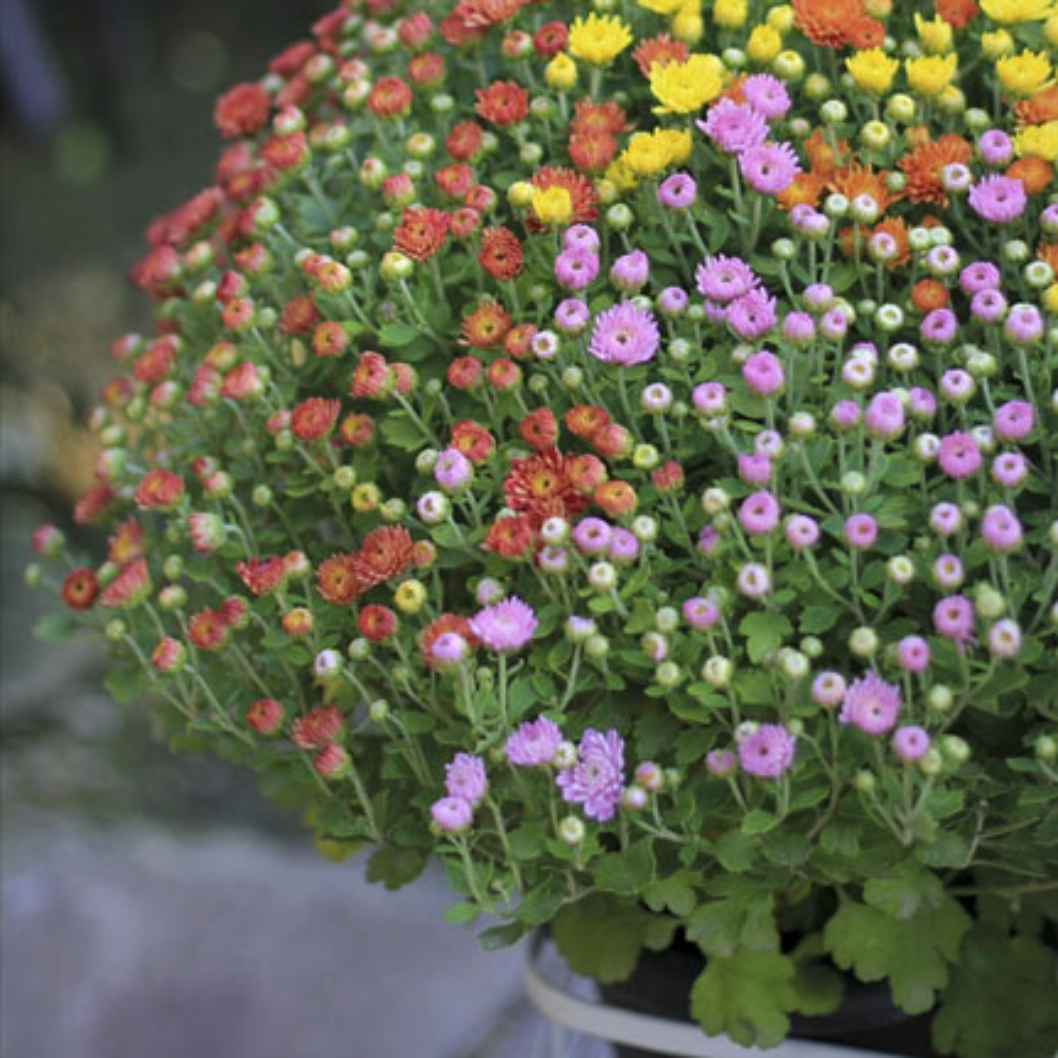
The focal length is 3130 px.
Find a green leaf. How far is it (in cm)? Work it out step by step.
Location: (899, 948)
Opposite edges: (823, 934), (953, 958)
Apparent size = sqrt((953 - 823)^2 + (958 - 934)^2) = 132 px
Real size ≈ 4.8 cm
Depth = focal length * real size / apparent size = 3130 * 4.8 / 132 = 113.8 cm
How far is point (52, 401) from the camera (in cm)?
215.8
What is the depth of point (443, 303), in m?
1.17
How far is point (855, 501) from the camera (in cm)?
109.7
